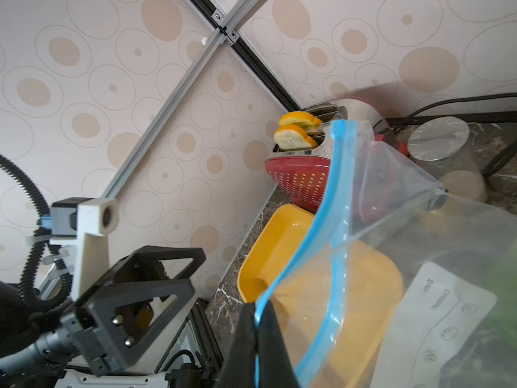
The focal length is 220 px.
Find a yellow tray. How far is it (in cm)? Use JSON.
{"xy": [281, 238], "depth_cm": 63.2}
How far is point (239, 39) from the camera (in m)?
0.690
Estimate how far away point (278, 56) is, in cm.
67.0
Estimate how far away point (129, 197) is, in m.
0.647
